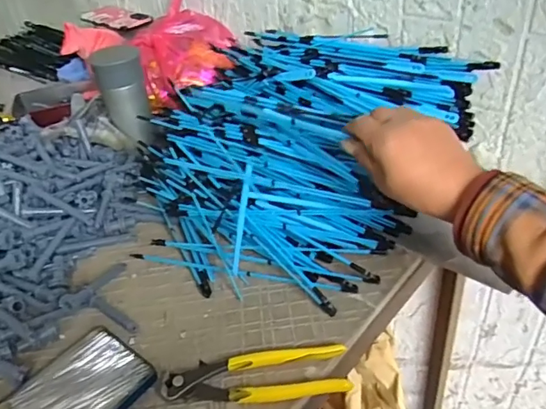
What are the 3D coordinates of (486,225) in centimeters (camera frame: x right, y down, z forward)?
(15.5, 1.5, 35.5)

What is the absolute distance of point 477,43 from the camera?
588 millimetres

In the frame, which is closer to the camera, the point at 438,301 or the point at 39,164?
the point at 39,164

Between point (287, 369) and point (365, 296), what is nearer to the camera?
point (287, 369)

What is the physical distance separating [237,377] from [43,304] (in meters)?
0.241

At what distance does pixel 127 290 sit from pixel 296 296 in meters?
0.193

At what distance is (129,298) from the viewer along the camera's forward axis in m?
0.550

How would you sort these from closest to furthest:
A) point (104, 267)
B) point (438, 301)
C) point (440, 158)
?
point (440, 158) → point (104, 267) → point (438, 301)

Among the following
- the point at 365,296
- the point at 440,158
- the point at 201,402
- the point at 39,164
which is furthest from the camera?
the point at 39,164

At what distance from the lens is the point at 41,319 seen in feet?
1.685

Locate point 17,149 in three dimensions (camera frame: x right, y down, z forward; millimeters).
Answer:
(-359, -77, 685)

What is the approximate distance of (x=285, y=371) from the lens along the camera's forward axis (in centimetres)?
45.6

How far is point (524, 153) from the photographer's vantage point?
61.7 cm

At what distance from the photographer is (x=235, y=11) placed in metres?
0.821

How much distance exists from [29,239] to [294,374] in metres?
0.355

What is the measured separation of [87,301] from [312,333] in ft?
0.796

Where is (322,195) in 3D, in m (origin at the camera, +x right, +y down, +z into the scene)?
(0.056, -0.010, 0.545)

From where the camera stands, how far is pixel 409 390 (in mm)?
1019

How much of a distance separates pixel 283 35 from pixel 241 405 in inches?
19.54

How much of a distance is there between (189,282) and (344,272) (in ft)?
0.573

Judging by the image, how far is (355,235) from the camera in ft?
1.758

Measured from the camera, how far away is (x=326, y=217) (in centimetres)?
54.5

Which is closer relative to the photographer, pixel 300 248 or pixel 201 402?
pixel 201 402
